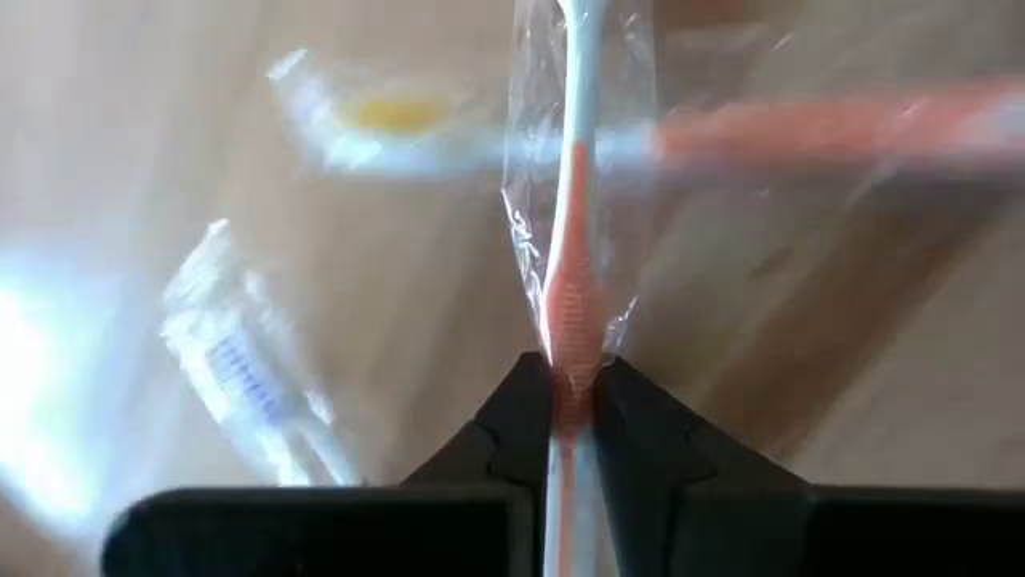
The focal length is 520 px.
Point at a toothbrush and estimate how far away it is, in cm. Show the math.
Position in the image: (570, 321)
Edge pixels: (543, 288), (599, 288)
Apparent span = 599 - 543 = 56 px
Real span ≈ 1.1 cm
Depth = focal length * real span / apparent span = 520 * 1.1 / 56 = 10.2 cm
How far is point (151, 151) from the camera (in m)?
0.144
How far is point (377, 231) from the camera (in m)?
0.122
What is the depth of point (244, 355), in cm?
14.3
